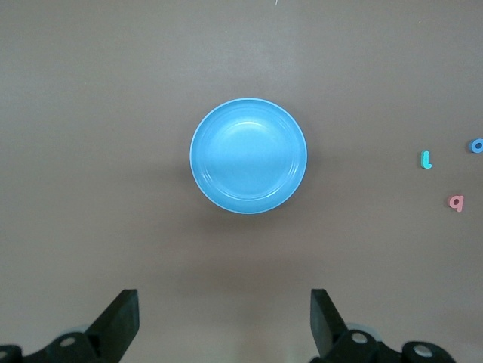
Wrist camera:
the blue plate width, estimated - 19.8 centimetres
